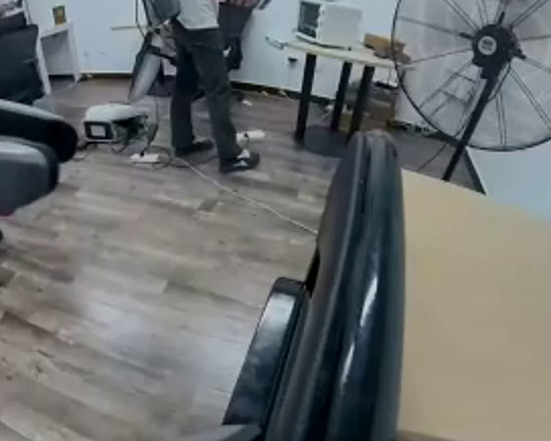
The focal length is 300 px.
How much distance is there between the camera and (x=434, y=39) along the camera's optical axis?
1.073 m

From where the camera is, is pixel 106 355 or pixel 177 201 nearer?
pixel 106 355

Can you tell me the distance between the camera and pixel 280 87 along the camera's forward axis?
3317mm

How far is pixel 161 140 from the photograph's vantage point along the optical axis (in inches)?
94.97

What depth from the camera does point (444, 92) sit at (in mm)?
1141

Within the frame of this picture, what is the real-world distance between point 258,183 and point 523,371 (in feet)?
6.007

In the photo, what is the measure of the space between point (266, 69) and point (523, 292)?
335.5 centimetres

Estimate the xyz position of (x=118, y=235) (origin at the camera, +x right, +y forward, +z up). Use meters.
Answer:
(-0.836, 1.582, -0.059)

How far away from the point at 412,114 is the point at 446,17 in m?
2.153

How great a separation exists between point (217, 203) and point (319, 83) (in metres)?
2.009

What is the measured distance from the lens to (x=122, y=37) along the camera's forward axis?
3.400 meters

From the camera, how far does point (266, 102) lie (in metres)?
3.235

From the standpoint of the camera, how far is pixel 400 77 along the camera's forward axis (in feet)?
4.042

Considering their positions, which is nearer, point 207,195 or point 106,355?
point 106,355

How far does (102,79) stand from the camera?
378.6cm

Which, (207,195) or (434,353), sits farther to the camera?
(207,195)

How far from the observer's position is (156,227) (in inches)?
64.58

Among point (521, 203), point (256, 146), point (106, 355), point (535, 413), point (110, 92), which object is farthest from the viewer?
point (110, 92)

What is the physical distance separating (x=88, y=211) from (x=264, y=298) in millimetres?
1210

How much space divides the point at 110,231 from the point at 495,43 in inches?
75.26

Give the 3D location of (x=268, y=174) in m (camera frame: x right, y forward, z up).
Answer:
(-0.050, 2.100, 0.308)

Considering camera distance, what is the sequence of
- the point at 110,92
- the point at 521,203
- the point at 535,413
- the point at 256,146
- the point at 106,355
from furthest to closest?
the point at 110,92
the point at 256,146
the point at 521,203
the point at 106,355
the point at 535,413

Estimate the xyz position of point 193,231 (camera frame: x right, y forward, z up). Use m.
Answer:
(-0.434, 1.625, -0.052)
